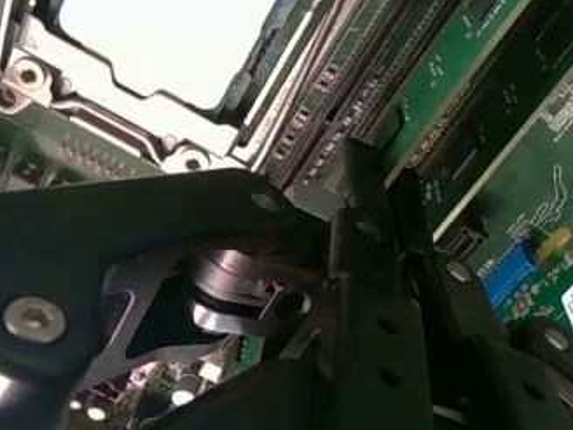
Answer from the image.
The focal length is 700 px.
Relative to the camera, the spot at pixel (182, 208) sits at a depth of 10.6 cm.
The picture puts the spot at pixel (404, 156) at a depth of 15.4 cm.
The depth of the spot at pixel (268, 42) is 16.5 cm.
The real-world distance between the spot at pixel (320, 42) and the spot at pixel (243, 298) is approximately 7.7 cm.
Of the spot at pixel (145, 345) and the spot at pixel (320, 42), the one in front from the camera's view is the spot at pixel (145, 345).
